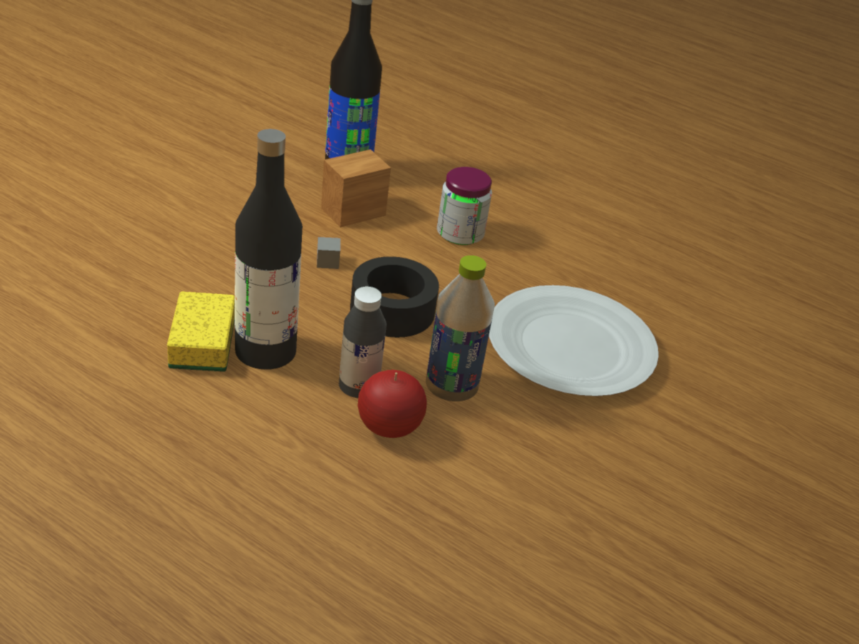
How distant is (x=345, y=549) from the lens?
108.5 centimetres

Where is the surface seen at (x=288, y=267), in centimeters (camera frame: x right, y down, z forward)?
(-16.1, -6.2, 120.4)

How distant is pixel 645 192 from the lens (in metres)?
1.734

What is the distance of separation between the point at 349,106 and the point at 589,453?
645 mm

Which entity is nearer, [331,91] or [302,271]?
[302,271]

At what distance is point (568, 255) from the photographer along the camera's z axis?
1.562 metres

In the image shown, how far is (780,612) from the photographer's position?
1.087m

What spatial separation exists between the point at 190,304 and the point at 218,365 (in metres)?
0.095

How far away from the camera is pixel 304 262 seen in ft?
4.823

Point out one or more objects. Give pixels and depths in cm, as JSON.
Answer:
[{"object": "block", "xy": [355, 187], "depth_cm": 151.9}]

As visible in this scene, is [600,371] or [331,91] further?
[331,91]

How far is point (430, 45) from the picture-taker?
2.090 metres

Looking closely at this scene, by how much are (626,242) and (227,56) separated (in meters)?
0.837

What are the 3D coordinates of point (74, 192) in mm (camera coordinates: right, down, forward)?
(-519, -189, 1538)

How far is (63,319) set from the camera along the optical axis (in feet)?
4.316

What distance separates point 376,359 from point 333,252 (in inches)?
10.34

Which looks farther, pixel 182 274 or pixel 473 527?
pixel 182 274

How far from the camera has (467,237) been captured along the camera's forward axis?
1535 millimetres
